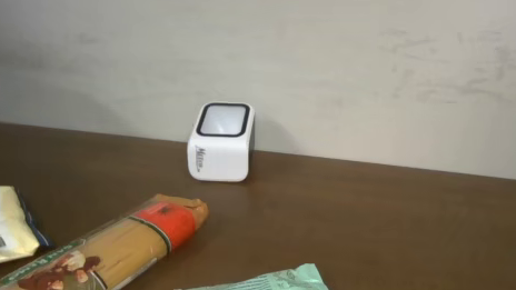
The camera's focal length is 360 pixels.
**Question:** What would you say the width of the scanner is?
**Answer:** 0.089 metres

